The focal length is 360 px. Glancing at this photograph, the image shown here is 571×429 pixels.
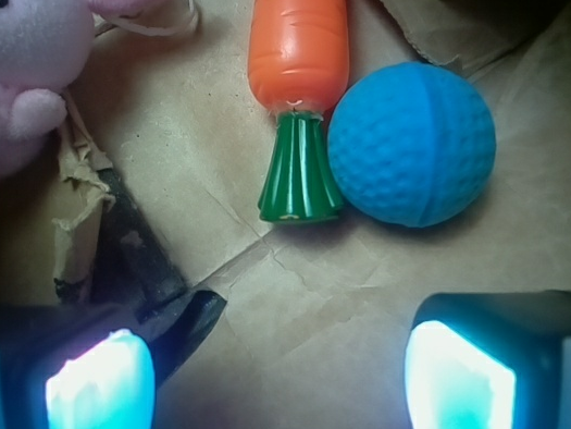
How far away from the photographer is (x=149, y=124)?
115 mm

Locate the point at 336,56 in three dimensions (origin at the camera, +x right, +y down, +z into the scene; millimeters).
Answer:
(15, -46, 102)

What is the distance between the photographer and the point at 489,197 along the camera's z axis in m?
0.106

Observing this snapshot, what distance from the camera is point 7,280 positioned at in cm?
10.7

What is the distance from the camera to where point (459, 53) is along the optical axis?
0.111 m

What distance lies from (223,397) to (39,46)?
11.1 centimetres

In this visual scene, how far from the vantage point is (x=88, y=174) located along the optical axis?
10.7cm

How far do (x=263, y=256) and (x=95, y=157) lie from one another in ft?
0.203

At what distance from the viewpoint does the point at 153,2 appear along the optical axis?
0.362 feet

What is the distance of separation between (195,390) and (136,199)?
59 millimetres

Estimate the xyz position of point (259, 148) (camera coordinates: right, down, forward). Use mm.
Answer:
(-8, -20, 111)

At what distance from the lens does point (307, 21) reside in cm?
10.1

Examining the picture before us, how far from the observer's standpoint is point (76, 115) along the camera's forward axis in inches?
4.40

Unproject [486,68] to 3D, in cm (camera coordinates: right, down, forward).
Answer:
(6.5, -4.7, 11.2)

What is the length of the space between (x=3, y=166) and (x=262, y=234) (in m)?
0.084

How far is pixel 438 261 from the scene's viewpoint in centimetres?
10.3
